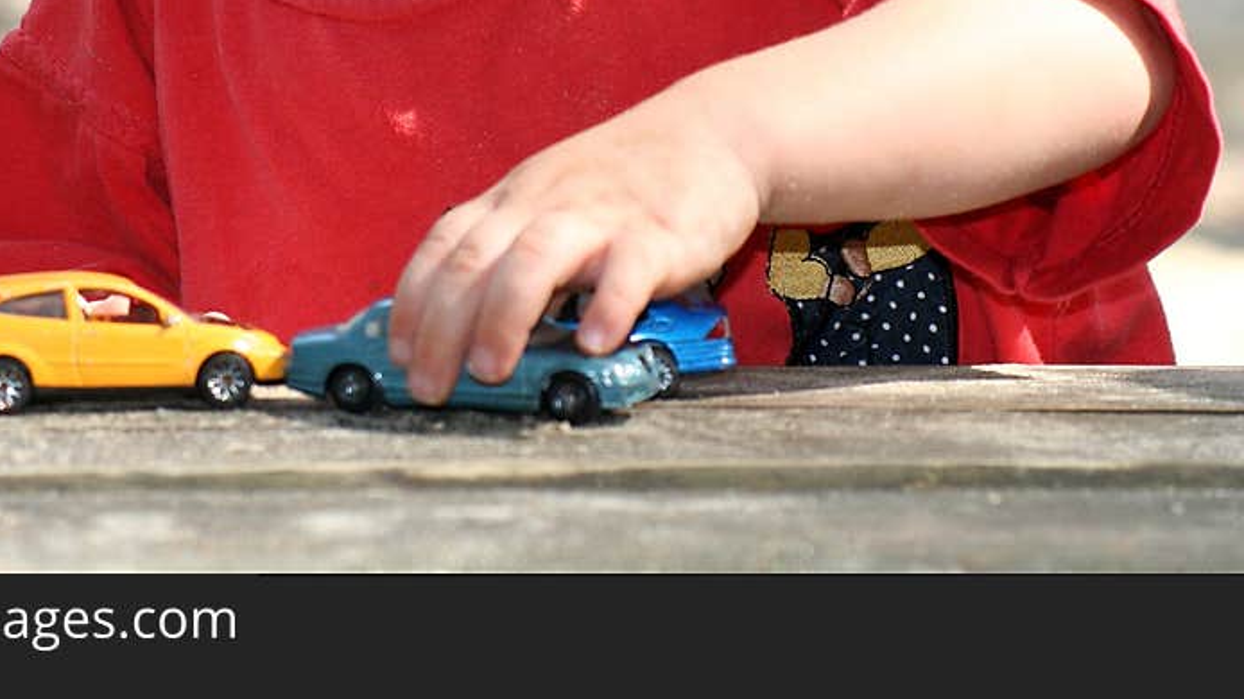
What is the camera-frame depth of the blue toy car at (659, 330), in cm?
182.4
